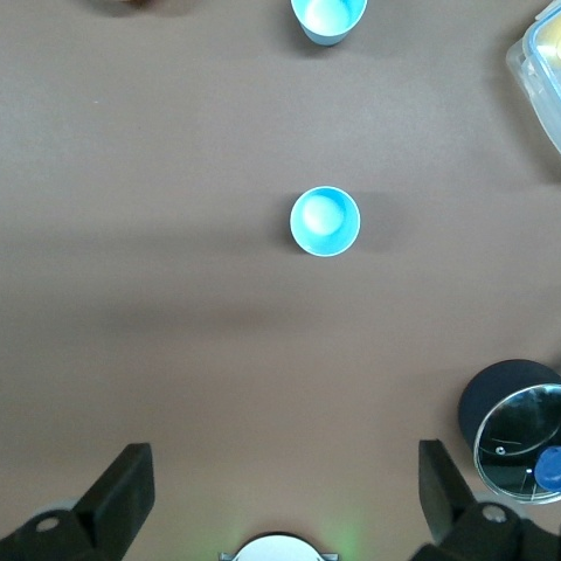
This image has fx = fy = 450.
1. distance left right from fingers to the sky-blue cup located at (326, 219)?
Right 2.6 cm.
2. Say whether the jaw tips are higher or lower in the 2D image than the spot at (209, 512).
Higher.
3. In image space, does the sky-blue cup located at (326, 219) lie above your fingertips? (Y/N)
Y.
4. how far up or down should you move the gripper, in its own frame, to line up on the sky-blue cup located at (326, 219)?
Up 9.1 cm.
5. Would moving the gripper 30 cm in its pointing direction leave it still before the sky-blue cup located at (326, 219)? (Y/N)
Y.
